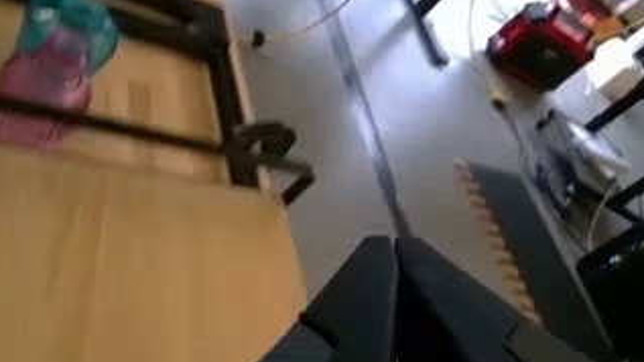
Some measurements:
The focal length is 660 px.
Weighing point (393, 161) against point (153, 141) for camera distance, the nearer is point (153, 141).
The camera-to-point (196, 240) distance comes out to 36 cm.
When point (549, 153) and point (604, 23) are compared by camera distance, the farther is point (604, 23).
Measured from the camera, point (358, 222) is 214 cm away.
